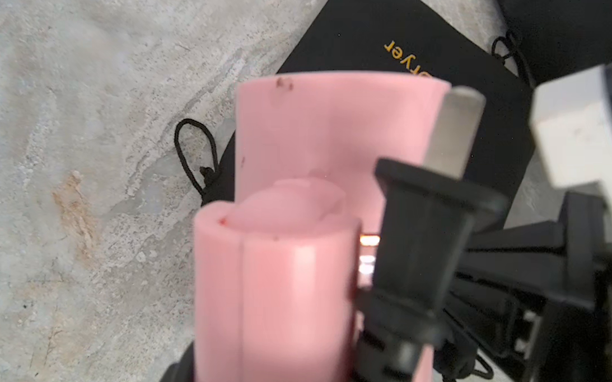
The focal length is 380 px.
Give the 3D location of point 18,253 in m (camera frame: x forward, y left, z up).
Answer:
(0.216, 0.175, -0.036)

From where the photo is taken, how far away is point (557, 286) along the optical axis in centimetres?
16.3

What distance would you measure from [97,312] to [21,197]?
8.3 centimetres

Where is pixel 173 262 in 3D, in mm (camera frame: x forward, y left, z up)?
(240, 86, -43)

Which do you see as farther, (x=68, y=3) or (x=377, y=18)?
(x=377, y=18)

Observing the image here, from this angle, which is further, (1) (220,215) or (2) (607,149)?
(2) (607,149)

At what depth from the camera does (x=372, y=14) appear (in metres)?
0.315

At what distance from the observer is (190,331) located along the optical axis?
23.6 cm

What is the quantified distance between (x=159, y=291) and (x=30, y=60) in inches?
6.75

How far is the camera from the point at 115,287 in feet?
0.748

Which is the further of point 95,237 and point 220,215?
point 95,237

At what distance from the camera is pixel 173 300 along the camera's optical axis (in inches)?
9.31

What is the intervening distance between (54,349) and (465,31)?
38.9 centimetres

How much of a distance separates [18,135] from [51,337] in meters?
0.121

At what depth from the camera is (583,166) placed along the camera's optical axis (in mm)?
139

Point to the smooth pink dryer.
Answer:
(313, 137)

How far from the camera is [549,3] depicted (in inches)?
12.65

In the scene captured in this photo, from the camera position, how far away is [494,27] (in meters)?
0.355
